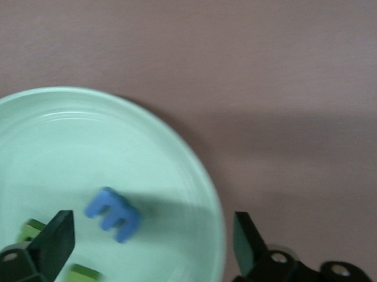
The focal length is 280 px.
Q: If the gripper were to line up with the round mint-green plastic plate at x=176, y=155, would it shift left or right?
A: right
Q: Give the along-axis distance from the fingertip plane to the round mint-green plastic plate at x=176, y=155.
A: 0.022 metres
